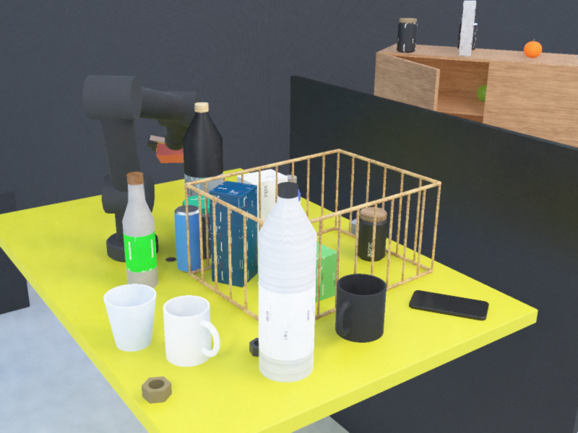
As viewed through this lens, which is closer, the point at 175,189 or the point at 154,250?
the point at 154,250

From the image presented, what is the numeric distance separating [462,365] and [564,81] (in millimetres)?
1348

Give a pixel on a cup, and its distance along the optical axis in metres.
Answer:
(131, 319), 1.149 metres

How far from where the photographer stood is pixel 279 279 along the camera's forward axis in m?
1.04

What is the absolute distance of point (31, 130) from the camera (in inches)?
131.38

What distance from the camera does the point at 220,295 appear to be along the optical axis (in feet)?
4.47

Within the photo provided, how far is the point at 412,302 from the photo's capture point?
1.34 metres

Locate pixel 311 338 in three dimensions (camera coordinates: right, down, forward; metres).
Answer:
(0.034, 0.190, 1.100)

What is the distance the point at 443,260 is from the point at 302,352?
0.79m

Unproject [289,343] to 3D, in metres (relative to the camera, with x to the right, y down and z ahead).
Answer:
(0.001, 0.194, 1.077)

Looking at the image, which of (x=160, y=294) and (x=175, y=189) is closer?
(x=160, y=294)

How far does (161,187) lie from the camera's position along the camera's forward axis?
1970mm

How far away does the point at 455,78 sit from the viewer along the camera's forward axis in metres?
3.09

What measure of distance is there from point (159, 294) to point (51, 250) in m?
0.34

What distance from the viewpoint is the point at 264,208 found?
1.56 metres

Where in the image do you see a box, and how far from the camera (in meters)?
(248,203), 1.367 meters

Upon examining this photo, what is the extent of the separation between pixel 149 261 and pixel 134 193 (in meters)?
0.14

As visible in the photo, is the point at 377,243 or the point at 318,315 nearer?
the point at 318,315

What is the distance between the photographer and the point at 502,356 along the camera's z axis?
5.524 feet
